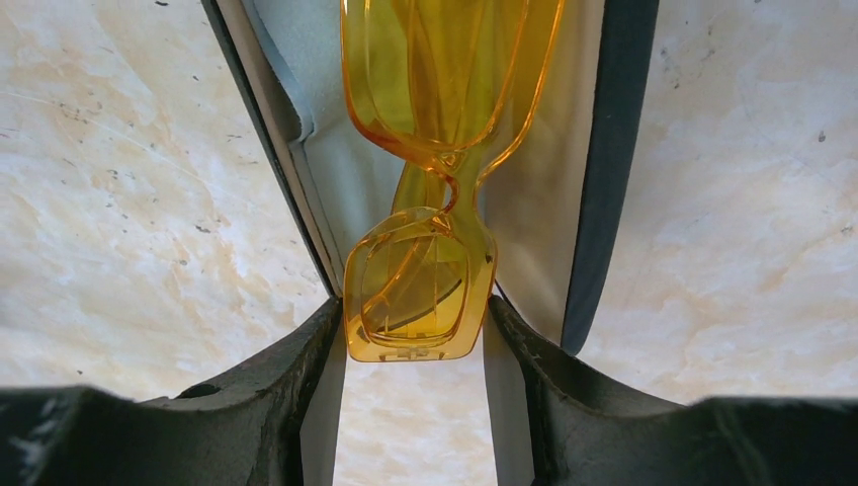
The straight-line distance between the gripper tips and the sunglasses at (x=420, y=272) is 22mm.
